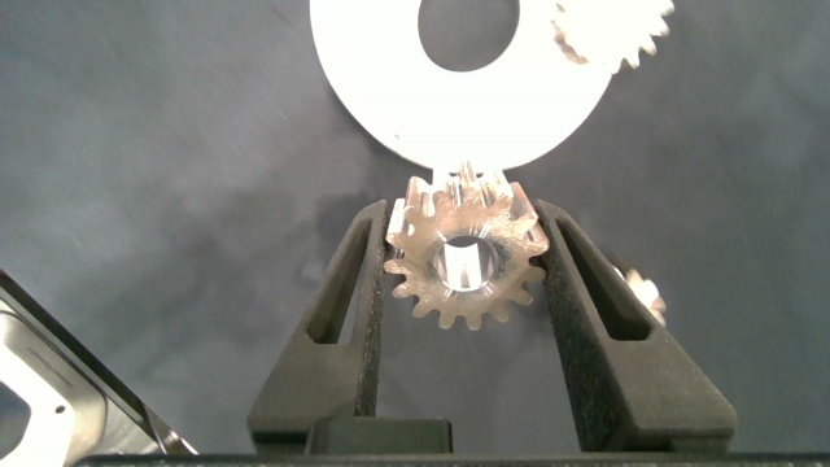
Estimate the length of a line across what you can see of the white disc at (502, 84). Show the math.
True size ≈ 13.0 cm
Edges: (331, 84), (606, 84)
Apparent size = 606 - 331 = 275 px
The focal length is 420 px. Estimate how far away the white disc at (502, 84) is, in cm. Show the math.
Depth = focal length * true size / apparent size = 420 * 13.0 / 275 = 19.9 cm
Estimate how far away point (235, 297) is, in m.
0.239
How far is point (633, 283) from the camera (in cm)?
19.9
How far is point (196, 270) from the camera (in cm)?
23.4
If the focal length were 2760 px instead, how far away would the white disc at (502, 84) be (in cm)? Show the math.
Depth = focal length * true size / apparent size = 2760 * 13.0 / 275 = 130.5 cm
